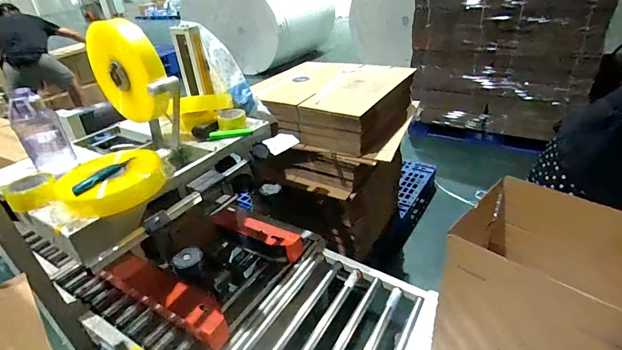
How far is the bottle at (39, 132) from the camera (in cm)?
88.1
